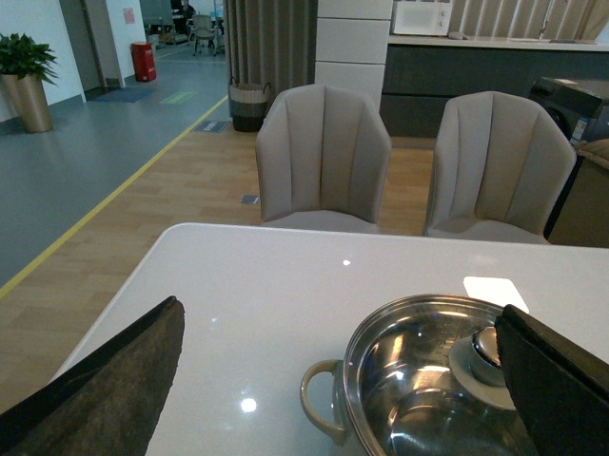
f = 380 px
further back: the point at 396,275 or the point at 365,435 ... The point at 396,275.
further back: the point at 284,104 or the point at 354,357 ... The point at 284,104.
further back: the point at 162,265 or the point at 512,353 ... The point at 162,265.
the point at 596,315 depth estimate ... 62 cm.
